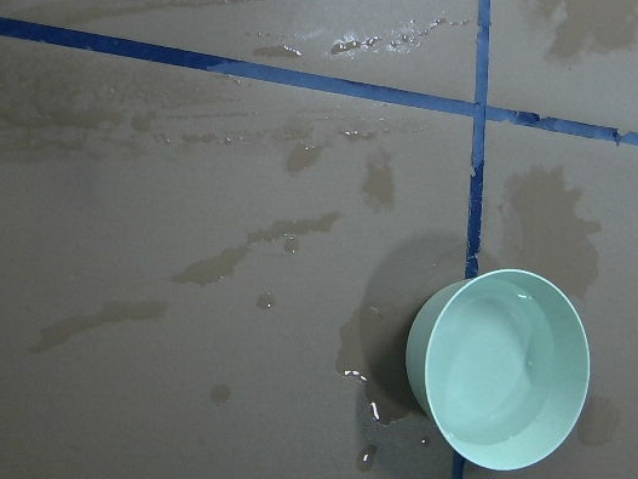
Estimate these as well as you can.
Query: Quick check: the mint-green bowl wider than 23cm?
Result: no
